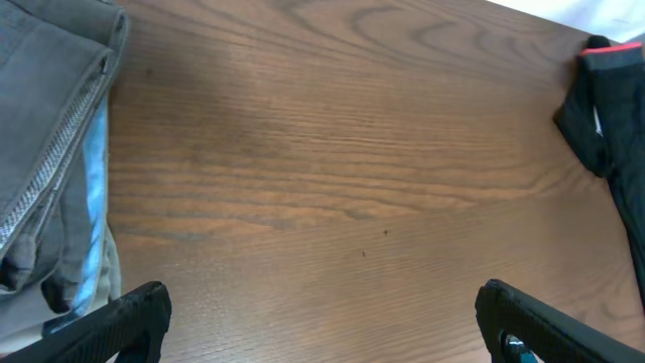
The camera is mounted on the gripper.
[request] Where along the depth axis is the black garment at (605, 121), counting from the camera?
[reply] 640 millimeters
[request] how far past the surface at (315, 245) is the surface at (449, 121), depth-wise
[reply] 128 millimeters
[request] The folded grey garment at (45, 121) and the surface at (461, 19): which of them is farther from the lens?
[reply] the surface at (461, 19)
